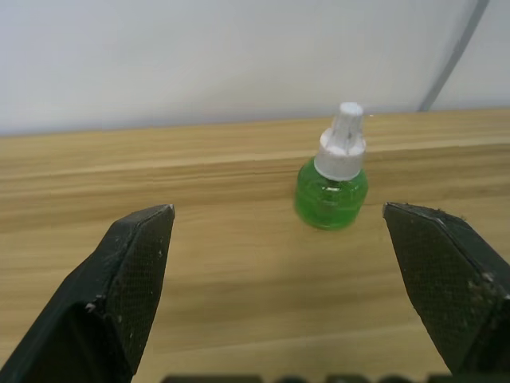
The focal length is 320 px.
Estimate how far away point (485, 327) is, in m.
0.06
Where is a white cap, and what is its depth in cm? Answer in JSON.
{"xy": [339, 159], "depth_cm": 17.1}
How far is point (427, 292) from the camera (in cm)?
7.7
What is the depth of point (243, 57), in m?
0.26
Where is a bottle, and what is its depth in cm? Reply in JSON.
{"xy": [331, 187], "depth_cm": 18.3}
